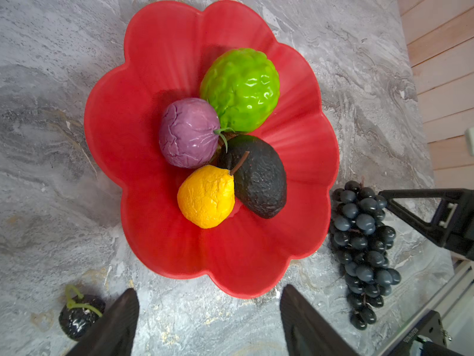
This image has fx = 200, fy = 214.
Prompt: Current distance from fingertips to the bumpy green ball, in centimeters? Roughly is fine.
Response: 15 cm

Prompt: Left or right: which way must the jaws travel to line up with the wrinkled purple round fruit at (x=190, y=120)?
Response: Left

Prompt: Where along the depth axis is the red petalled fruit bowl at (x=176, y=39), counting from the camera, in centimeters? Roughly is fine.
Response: 18 cm

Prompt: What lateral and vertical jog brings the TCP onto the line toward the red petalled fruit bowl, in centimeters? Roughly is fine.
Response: 3 cm left / 12 cm up

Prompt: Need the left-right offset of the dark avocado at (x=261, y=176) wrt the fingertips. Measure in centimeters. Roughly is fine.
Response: 5 cm right

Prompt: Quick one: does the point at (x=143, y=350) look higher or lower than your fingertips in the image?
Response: Lower

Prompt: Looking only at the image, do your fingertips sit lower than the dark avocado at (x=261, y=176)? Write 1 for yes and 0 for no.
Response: 1

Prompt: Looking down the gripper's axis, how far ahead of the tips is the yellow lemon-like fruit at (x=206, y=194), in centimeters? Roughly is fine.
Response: 8 cm

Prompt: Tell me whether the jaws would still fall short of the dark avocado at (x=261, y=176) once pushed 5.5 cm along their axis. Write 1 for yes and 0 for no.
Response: 1

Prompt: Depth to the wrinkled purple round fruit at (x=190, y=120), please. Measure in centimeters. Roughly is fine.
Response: 16 cm

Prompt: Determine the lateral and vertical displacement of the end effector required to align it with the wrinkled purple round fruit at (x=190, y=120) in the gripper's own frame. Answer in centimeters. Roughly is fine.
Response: 1 cm left / 6 cm up

